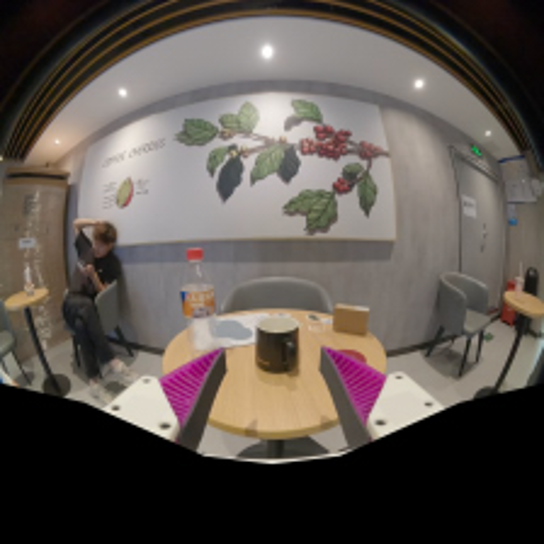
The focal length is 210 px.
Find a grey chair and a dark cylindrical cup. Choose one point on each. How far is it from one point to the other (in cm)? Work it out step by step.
Grey chair: at (280, 295), depth ≈ 136.5 cm
Dark cylindrical cup: at (278, 343), depth ≈ 38.9 cm
Gap across the image ≈ 4.5 cm
Depth gap = 136.5 - 38.9 = 97.6 cm
Total distance = sqrt(gap across the image^2 + depth gap^2) = sqrt(4.5^2 + 97.6^2) = 97.7 cm
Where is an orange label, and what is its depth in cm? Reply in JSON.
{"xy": [197, 304], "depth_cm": 36.0}
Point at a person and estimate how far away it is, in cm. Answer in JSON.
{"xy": [98, 268], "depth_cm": 134.4}
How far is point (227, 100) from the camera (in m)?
1.272
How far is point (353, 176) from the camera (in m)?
1.360
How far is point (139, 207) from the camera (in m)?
1.432
